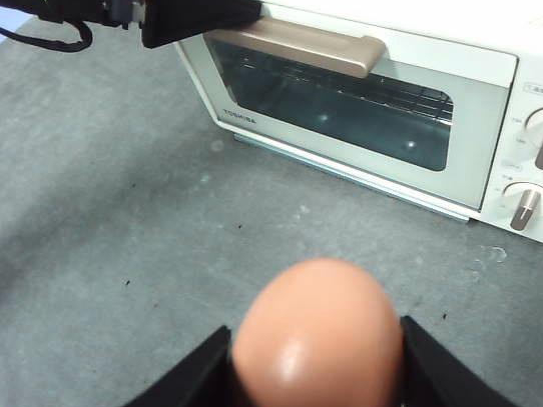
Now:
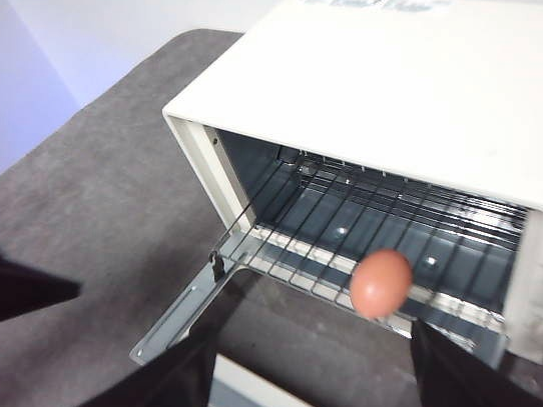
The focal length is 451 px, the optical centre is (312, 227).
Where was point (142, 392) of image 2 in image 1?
on the gripper
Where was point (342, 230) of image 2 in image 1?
[325, 117]
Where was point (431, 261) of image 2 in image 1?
[410, 144]
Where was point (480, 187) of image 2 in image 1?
[459, 34]
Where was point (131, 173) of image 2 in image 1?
[108, 64]
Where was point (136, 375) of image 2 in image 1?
on the gripper
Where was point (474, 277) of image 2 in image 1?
hidden
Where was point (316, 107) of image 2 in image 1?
out of view
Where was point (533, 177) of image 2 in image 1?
[511, 23]
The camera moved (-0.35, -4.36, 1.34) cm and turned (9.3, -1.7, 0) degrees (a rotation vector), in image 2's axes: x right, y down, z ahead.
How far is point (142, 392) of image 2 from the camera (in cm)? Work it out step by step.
Same point in image 1: it moves with the camera, so can't triangulate
Depth by eye ≈ 8.4 cm
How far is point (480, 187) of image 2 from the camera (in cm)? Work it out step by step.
Same point in image 1: (459, 34)
Lens distortion: small
With the camera's turn undone = (459, 34) rotated by (-9.3, 1.7, 0) degrees = (466, 114)
Parallax in y = 114 - 187 = -73 px
Pixels from centre = 114 - 227 = -113 px
Depth = (focal length × move down - pixels from centre × move ahead) / parallax = (451 × (-4.36) - (-113) × 1.34) / (-73) = (-1966.36 - (-151.42)) / (-73) = -1814.94 / (-73) = 24.9 cm
